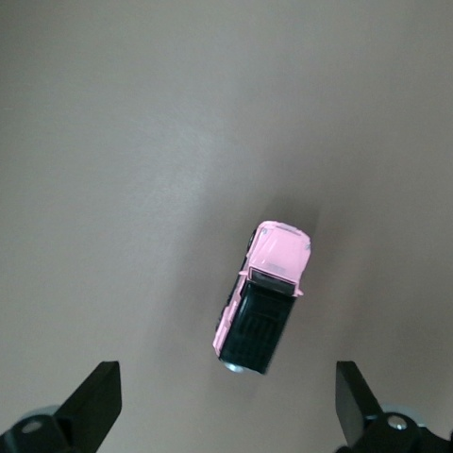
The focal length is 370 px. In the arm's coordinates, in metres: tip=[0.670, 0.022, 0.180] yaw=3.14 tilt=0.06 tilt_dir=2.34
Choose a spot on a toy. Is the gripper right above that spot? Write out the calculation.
Toy: at (264, 295)
Going straight down, the gripper lands at: (232, 273)
Offset right in the picture ≈ 0.025 m
Offset up in the picture ≈ -0.002 m
Picture right, in the arm's axes = (cos(yaw), sin(yaw)) = (cos(3.14), sin(3.14)) = (-1.000, 0.002)
Picture up, in the arm's axes = (-sin(yaw), cos(yaw)) = (-0.002, -1.000)
Move = offset right · picture right + offset up · picture up = 0.025 · (-1.000, 0.002) + (-0.002) · (-0.002, -1.000) = (-0.025, 0.002) m
New position = tip + move = (0.670, 0.022) + (-0.025, 0.002) = (0.645, 0.024) m
Length of the move = √((-0.025)² + 0.002²) = 0.025 m
Lined up (within 0.02 m)? 0.025 ≥ 0.02, so no
